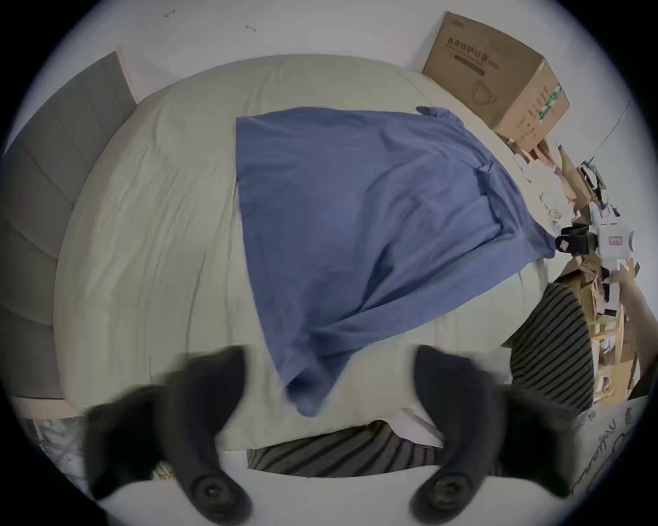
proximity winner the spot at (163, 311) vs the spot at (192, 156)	the spot at (163, 311)
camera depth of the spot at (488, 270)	22.3 cm
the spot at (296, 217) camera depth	21.6 cm
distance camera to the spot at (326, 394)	16.1 cm
